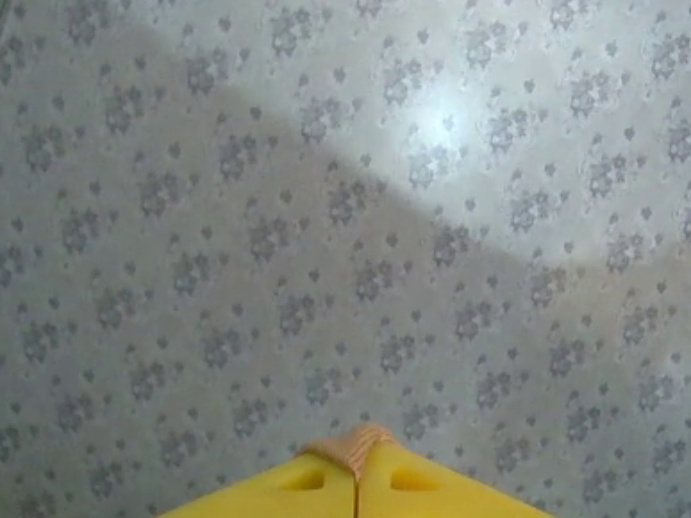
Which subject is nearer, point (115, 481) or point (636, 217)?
point (636, 217)

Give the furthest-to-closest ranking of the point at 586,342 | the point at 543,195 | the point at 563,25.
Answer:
the point at 586,342 > the point at 543,195 > the point at 563,25

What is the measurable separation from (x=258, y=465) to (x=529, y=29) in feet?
1.76

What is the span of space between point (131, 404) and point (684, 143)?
63.3 centimetres

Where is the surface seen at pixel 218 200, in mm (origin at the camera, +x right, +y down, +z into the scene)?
(-125, -57, 688)

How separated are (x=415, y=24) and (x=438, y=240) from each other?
0.21m

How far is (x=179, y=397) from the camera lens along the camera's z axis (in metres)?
0.75

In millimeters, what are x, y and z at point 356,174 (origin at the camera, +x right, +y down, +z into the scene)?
(10, -84, 688)

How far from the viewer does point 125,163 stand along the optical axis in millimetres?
670

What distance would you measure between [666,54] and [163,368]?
59.8cm

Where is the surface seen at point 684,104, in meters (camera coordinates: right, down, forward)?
(0.338, -0.154, 0.688)

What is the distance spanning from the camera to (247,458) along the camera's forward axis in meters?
0.78

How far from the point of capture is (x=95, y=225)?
68.8cm

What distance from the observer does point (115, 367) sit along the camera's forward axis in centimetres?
73.6

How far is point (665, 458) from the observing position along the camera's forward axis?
814 millimetres

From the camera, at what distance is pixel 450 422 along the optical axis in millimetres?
781

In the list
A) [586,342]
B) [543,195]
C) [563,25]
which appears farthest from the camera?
[586,342]

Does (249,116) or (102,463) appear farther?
(102,463)

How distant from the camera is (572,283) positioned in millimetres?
739

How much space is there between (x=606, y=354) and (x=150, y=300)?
1.603 feet

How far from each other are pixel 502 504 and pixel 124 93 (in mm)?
644

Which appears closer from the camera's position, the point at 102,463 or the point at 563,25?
the point at 563,25

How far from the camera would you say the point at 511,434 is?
0.79 metres
